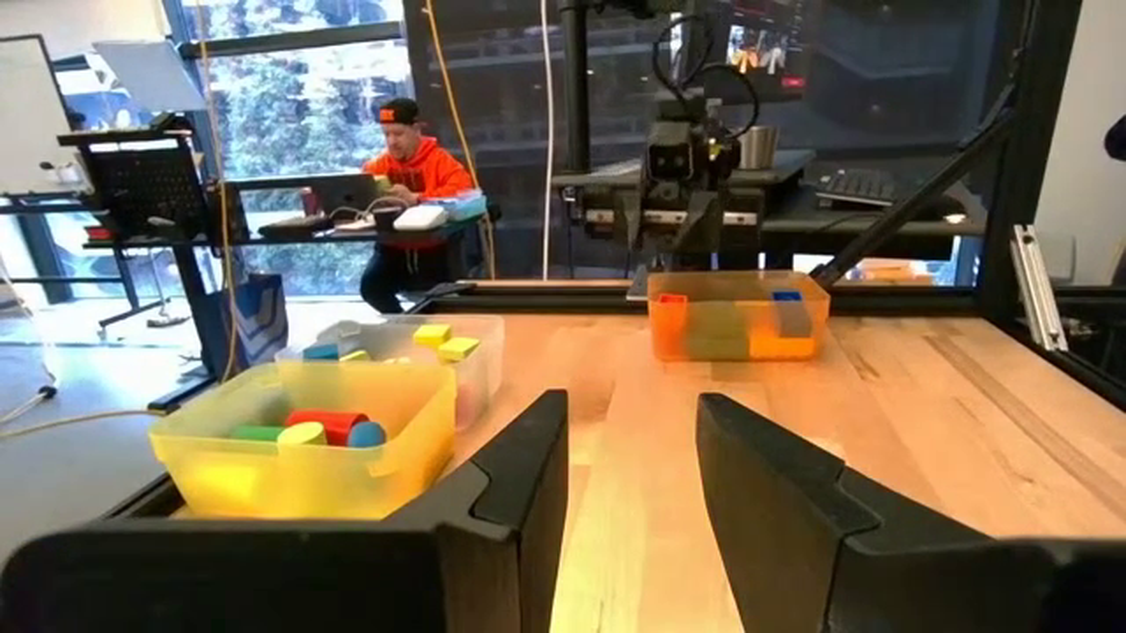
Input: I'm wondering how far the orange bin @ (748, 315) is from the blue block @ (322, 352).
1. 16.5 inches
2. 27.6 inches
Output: 1.
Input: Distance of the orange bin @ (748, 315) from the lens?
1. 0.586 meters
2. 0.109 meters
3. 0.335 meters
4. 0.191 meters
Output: 1.
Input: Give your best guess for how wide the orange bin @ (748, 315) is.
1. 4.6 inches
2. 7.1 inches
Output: 2.
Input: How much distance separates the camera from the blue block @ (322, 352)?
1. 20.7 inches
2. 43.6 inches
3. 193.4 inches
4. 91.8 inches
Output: 1.
